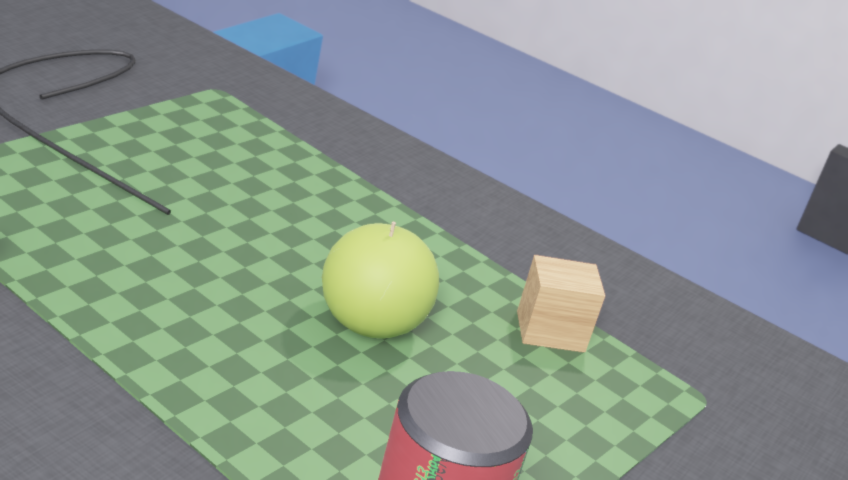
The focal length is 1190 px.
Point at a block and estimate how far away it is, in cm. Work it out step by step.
Pixel: (560, 303)
Edge pixels: (554, 347), (567, 260)
Size in the image = √((567 - 554)² + (347 - 260)²) = 88 px
Actual size ≈ 6.2 cm
Depth = focal length · actual size / size in the image = 1190 · 6.2 / 88 = 83.8 cm
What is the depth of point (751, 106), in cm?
309.0
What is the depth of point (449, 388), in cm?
57.4
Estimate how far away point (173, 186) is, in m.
0.91
